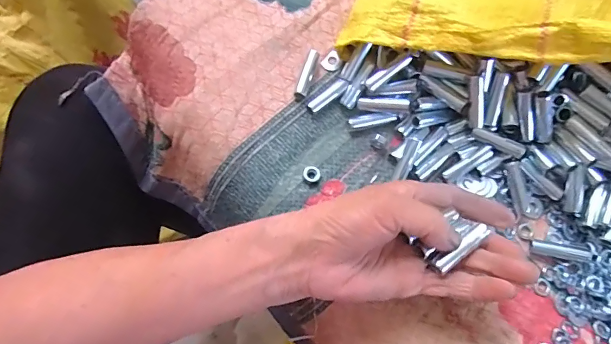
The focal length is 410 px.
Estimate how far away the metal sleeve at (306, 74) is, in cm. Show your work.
Edges: (315, 50), (298, 98)
Actual span ≈ 4.4 cm
Span in the image = sqrt((315 - 298)^2 + (98 - 50)^2) = 51 px
Distance = focal length * actual span / span in the image = 410 * 4.4 / 51 = 35.4 cm
